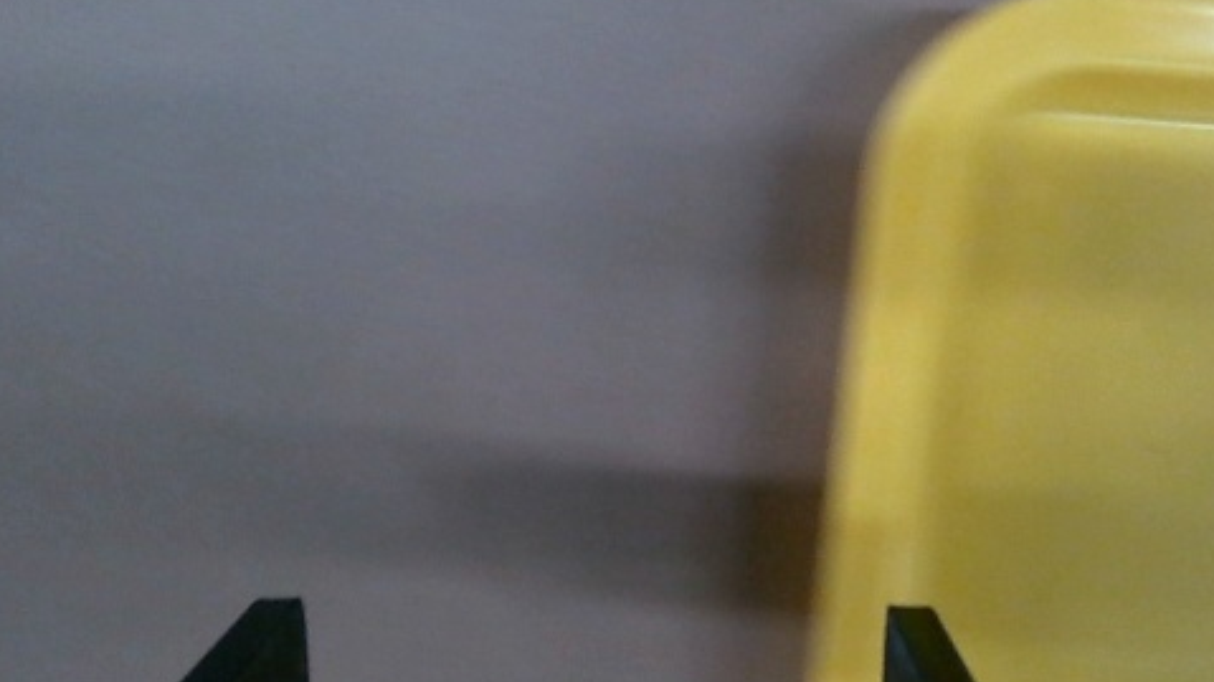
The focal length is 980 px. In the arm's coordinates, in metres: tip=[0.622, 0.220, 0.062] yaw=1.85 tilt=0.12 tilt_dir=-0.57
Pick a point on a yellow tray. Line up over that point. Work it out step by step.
Yellow tray: pixel (1156, 404)
Where the gripper would land: (647, 470)
Offset right in the picture ≈ 0.113 m
Offset up in the picture ≈ 0.018 m
Picture right, in the arm's axes = (cos(yaw), sin(yaw)) = (cos(1.85), sin(1.85)) = (-0.276, 0.961)
Picture up, in the arm's axes = (-sin(yaw), cos(yaw)) = (-0.961, -0.276)
Move = offset right · picture right + offset up · picture up = 0.113 · (-0.276, 0.961) + 0.018 · (-0.961, -0.276) = (-0.048, 0.104) m
Goal = tip + move = (0.622, 0.220) + (-0.048, 0.104) = (0.574, 0.324) m
Distance to move = √((-0.048)² + 0.104²) = 0.115 m
Lined up before the move (within 0.02 m)? 0.115 ≥ 0.02, so no
